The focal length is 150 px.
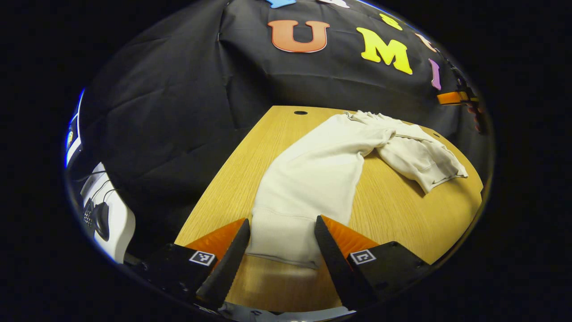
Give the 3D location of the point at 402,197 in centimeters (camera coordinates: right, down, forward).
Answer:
(17.4, 5.6, 15.3)

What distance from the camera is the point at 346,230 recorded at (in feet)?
0.339

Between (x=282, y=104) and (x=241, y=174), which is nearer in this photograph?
(x=241, y=174)

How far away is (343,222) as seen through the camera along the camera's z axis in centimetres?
13.5

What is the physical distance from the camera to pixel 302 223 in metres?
0.136

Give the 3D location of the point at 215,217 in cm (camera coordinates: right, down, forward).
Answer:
(-8.0, 6.9, 14.1)

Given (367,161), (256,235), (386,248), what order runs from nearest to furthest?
1. (386,248)
2. (256,235)
3. (367,161)

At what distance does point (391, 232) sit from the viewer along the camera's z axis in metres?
0.112

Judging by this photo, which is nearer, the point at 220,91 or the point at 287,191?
the point at 287,191

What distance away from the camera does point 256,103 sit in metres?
0.628

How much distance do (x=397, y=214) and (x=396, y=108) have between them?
72.7 cm

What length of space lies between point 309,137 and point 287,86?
0.446 m

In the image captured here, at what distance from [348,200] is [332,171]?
0.058 m

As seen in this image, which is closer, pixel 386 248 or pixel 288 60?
pixel 386 248

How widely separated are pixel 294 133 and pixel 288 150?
0.094m

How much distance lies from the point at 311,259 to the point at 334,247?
3.9 cm

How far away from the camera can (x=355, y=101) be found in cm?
56.4

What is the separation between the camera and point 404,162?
19.4cm

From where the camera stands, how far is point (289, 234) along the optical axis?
0.413 ft

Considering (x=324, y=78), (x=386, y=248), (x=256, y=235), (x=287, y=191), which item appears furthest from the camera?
(x=324, y=78)

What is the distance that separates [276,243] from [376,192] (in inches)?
5.97

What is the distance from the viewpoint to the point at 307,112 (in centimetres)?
49.6

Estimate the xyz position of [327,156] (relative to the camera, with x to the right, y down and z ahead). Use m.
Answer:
(0.069, -0.015, 0.223)
